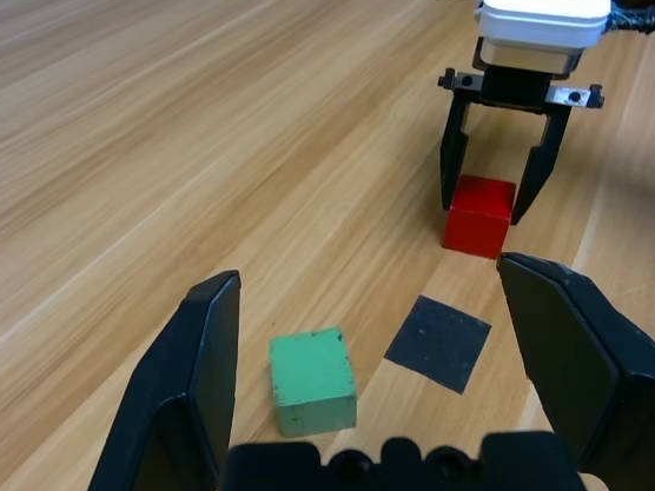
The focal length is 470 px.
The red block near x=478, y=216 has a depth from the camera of 12.4 in.
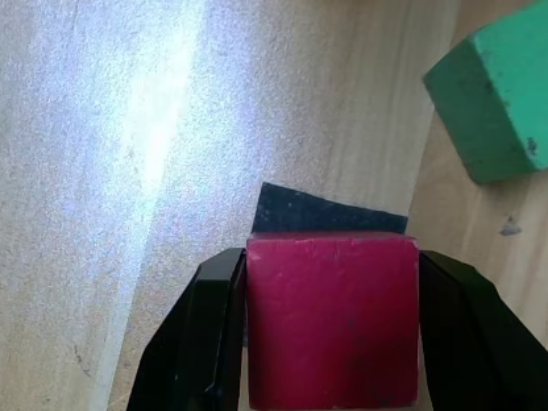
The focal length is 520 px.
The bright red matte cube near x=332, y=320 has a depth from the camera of 4.8 in.
